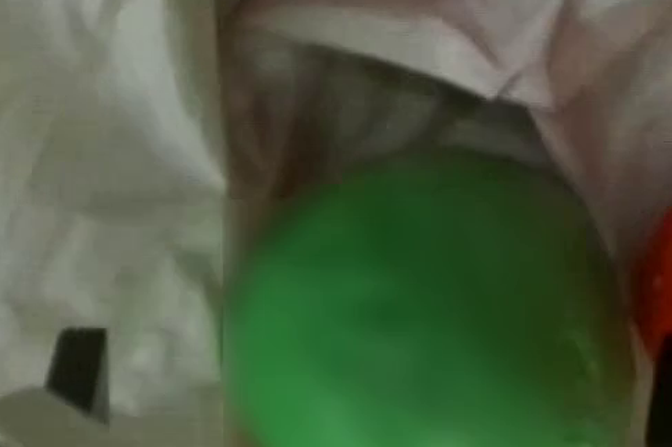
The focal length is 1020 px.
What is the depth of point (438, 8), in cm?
18.1
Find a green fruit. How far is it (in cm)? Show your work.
Pixel: (430, 364)
Endpoints: (225, 359), (630, 335)
Span in pixels = √((630 − 225)² + (359 − 335)²) = 406 px
Physical span ≈ 6.9 cm
Depth = focal length × physical span ÷ span in pixels = 1020 × 6.9 ÷ 406 = 17.3 cm
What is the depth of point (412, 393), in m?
0.164
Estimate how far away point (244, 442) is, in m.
0.187
